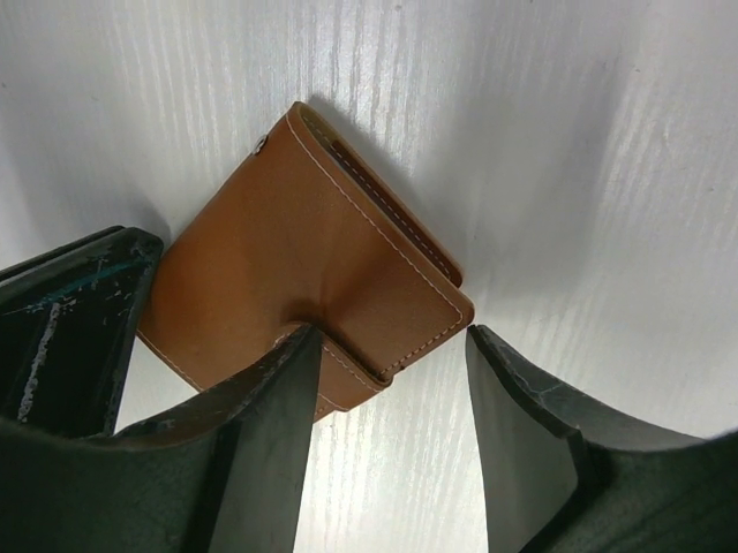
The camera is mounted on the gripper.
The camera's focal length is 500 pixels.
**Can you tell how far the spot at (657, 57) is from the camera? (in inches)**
4.5

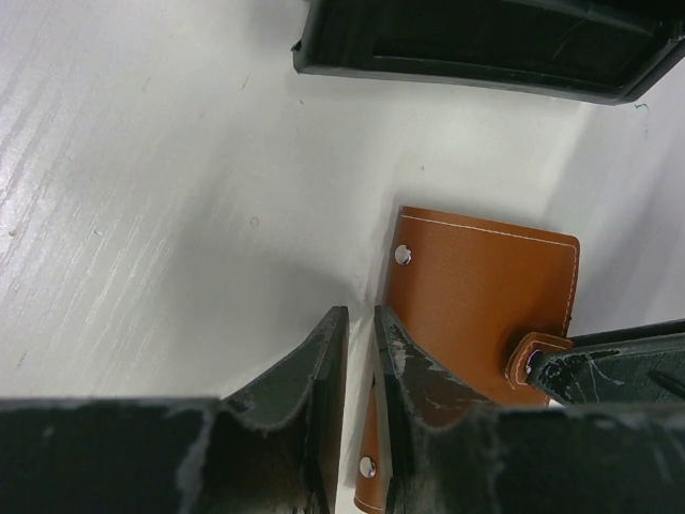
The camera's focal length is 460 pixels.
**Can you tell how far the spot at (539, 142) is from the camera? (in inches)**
7.0

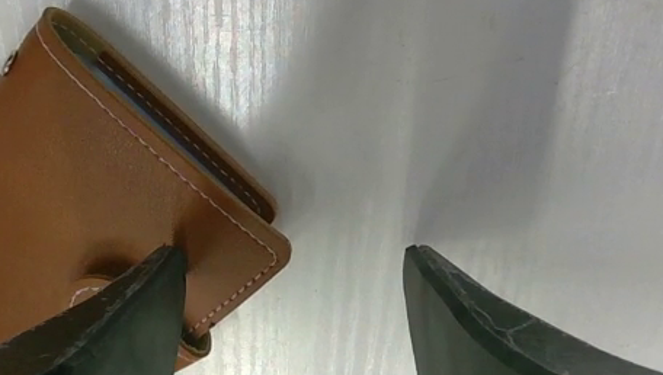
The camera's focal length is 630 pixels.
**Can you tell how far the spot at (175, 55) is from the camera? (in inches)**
5.7

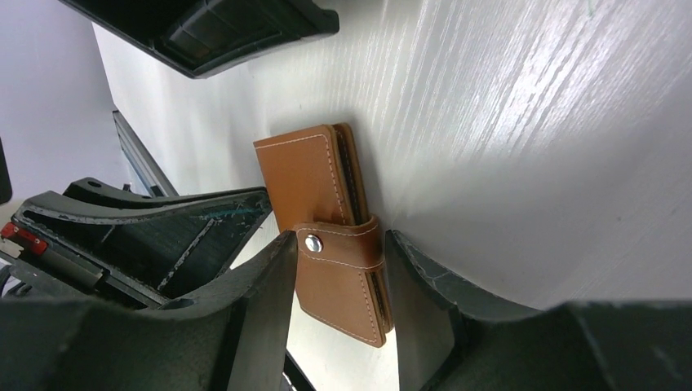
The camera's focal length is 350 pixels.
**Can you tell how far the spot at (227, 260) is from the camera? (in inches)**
8.3

